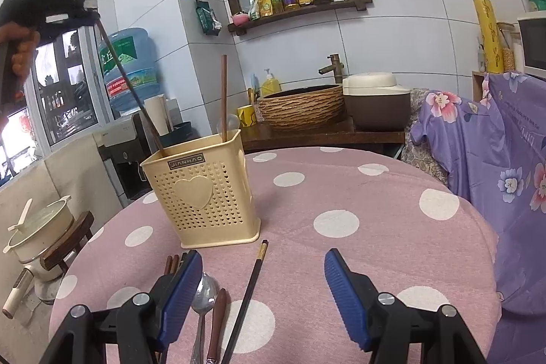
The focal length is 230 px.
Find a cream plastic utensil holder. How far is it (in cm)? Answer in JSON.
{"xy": [203, 194], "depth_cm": 31.3}
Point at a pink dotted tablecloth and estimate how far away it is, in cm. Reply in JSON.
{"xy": [359, 190], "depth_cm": 40.3}
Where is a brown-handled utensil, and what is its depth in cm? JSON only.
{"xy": [215, 331], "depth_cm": 20.9}
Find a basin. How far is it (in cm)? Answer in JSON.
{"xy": [302, 105], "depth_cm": 79.0}
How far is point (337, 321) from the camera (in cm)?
20.0
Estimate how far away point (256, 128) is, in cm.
108.6
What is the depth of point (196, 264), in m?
0.106
